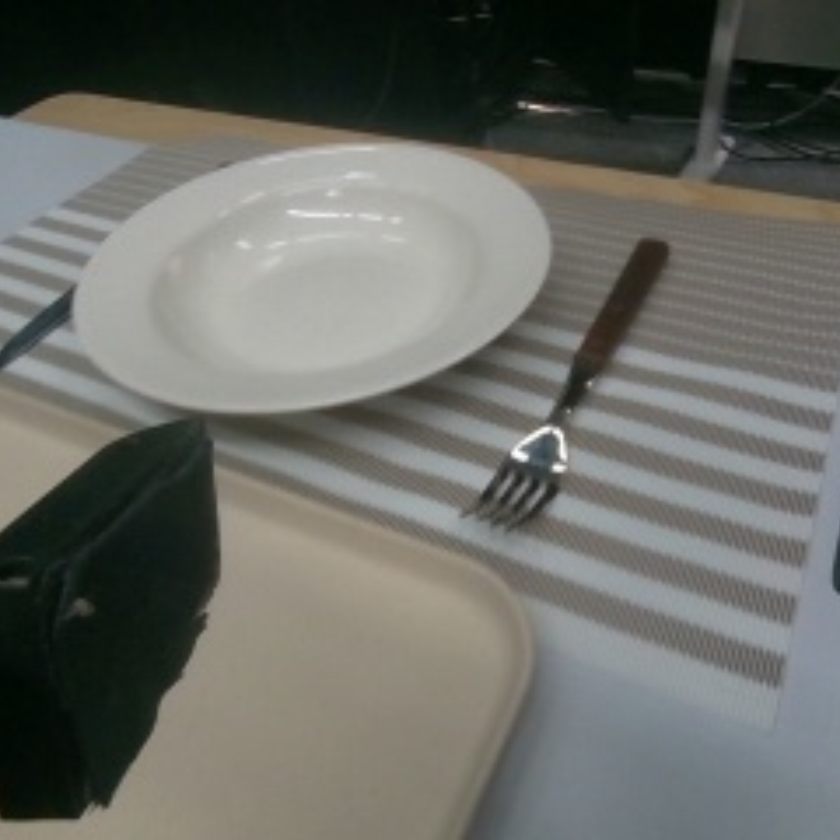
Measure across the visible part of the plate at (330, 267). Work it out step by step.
True size ~ 20.7 cm
Opposite edges: (75, 321), (547, 235)
Size in the image = sqrt((547 - 75)**2 + (321 - 235)**2) = 480 px
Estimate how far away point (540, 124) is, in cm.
198.4
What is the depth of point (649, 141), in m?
1.875
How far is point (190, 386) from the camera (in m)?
0.291
